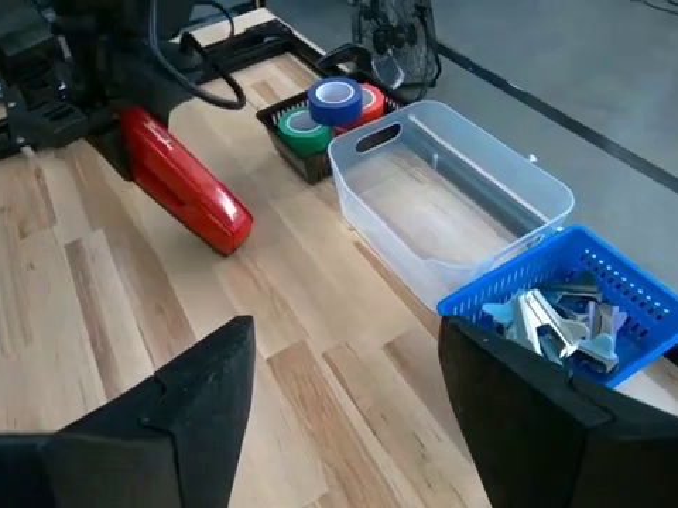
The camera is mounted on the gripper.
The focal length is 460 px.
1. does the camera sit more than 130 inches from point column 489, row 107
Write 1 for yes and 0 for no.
0
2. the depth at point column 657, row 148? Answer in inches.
73.1
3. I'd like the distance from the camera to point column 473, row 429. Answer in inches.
3.6
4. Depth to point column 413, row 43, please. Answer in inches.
77.2
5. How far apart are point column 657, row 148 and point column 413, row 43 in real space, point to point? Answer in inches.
41.8
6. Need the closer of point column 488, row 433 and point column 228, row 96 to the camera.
point column 488, row 433
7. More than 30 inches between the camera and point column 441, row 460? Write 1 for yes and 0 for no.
0
